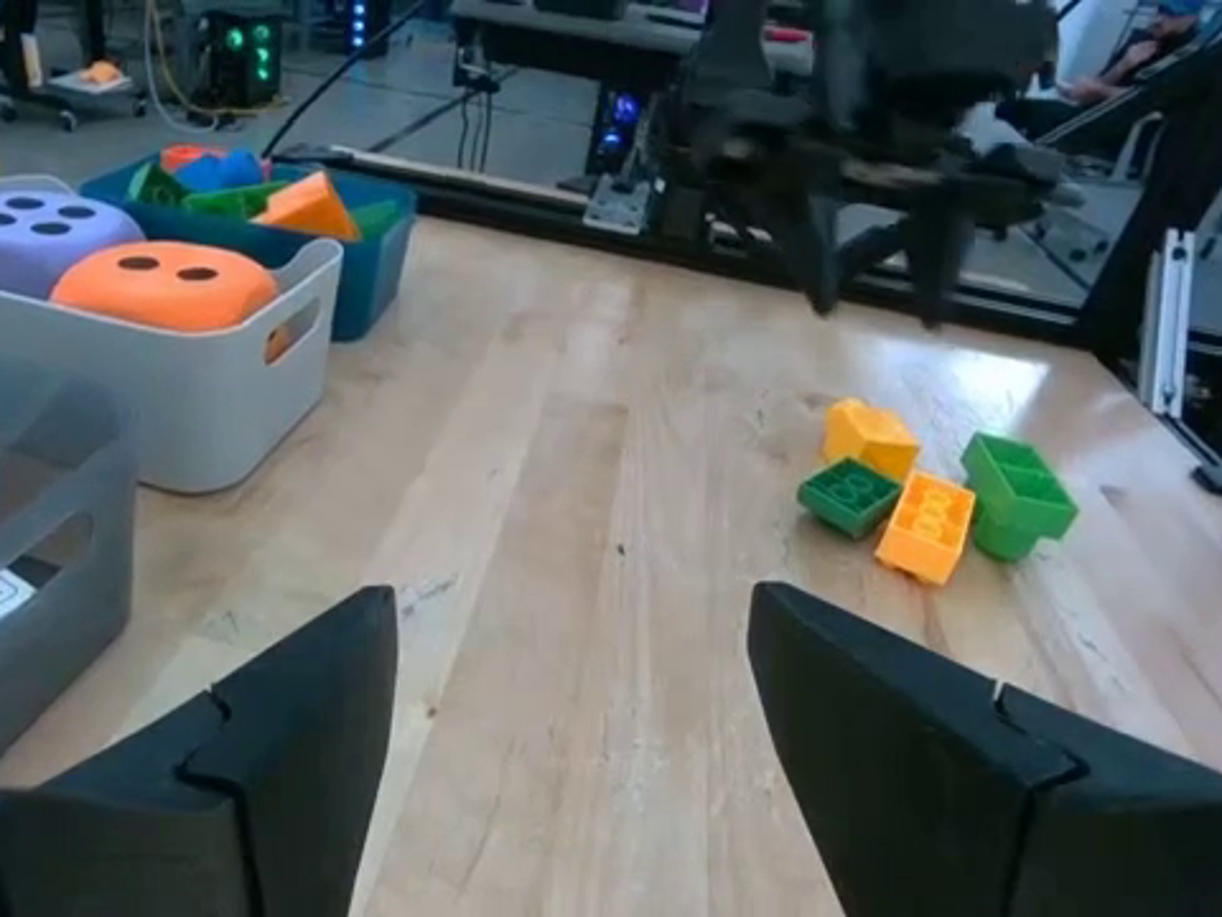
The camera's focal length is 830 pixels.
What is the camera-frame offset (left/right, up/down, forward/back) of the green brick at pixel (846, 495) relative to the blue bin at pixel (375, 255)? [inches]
9.7 inches to the right, 5.5 inches down, 3.1 inches back

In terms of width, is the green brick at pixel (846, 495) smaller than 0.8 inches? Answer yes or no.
no

